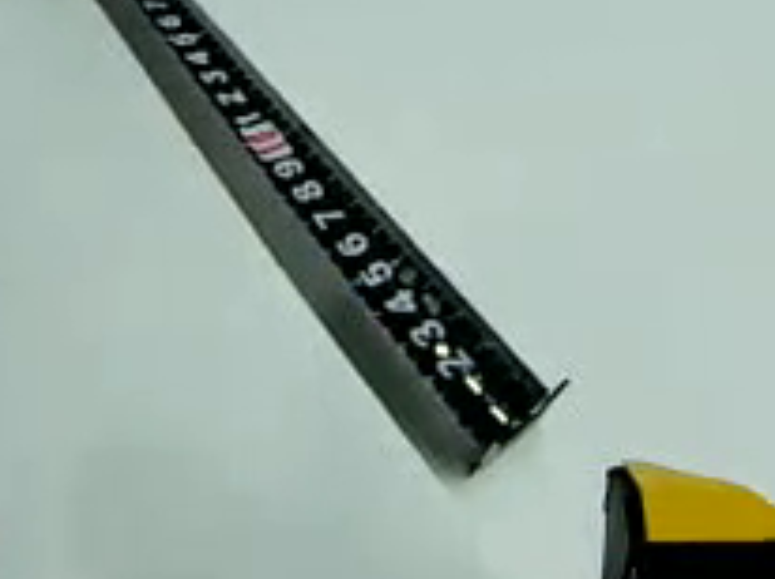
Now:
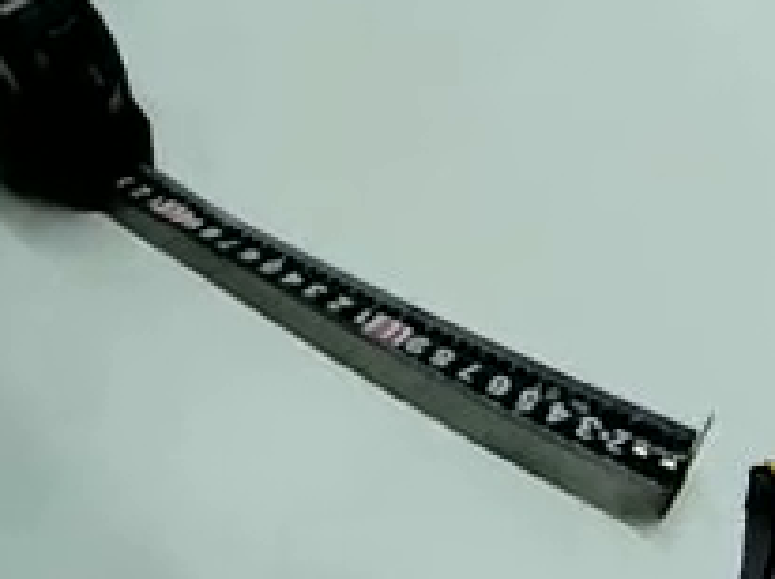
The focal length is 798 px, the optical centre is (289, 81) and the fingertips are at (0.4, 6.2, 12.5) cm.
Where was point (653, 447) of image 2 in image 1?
[489, 389]
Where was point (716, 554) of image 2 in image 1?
[551, 536]
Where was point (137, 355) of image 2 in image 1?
[29, 93]
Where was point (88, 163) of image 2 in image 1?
out of view
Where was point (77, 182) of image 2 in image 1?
out of view
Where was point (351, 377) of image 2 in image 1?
[212, 181]
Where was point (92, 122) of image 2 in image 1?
out of view
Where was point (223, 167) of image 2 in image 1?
out of view
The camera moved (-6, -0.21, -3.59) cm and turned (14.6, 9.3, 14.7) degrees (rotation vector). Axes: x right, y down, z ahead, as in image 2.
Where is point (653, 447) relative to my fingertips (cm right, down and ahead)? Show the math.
In image 1: (489, 389)
Lens distortion: too large to triangulate
Depth by eye ≈ 18.7 cm
Right of the camera ≈ 10.0 cm
Down from the camera ≈ 10.1 cm
From the fingertips = (right, down, depth) - fingertips = (10.0, 10.1, 18.7) - (0.4, 6.2, 12.5) = (9.6, 3.9, 6.2) cm
Between the fingers? no
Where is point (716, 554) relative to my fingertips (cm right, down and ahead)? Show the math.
In image 1: (551, 536)
Lens distortion: too large to triangulate
Depth by eye ≈ 16.7 cm
Right of the camera ≈ 11.7 cm
Down from the camera ≈ 12.9 cm
From the fingertips = (right, down, depth) - fingertips = (11.7, 12.9, 16.7) - (0.4, 6.2, 12.5) = (11.3, 6.7, 4.2) cm
Between the fingers? no
